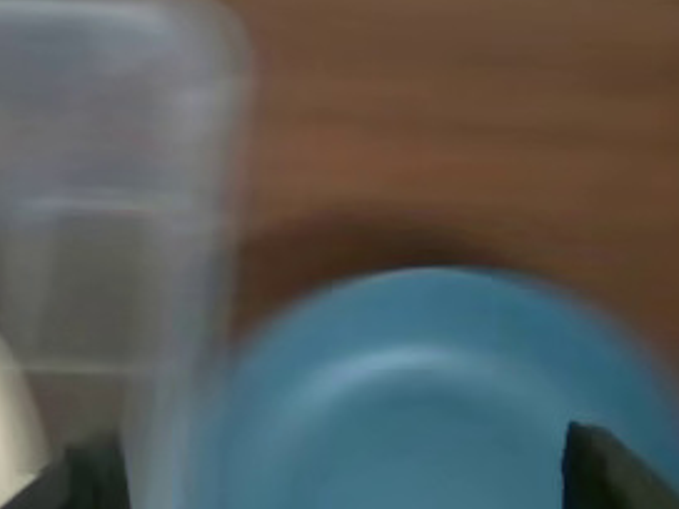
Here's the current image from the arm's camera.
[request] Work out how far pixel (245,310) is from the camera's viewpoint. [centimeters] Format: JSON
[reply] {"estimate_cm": 36.4}
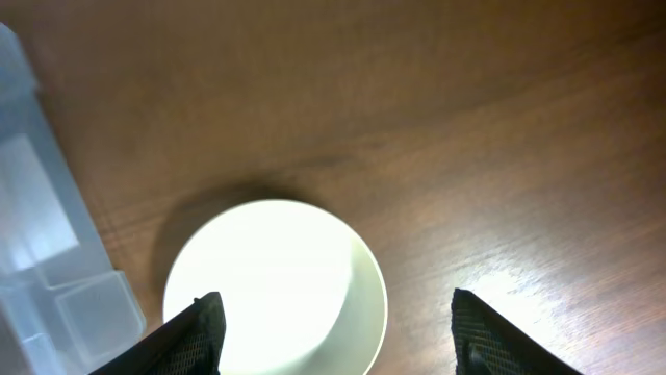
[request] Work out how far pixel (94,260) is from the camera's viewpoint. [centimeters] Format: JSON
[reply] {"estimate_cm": 34.7}
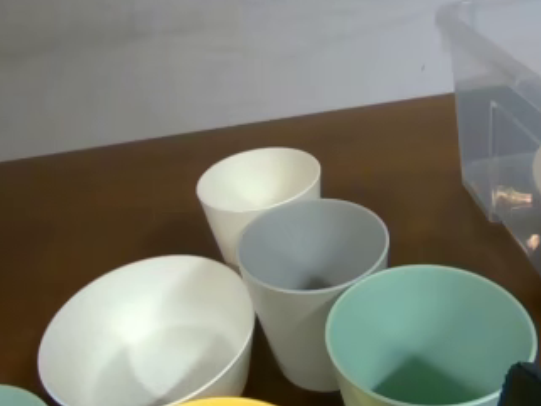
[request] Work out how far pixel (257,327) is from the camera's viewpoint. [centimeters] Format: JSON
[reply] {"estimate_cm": 34.3}
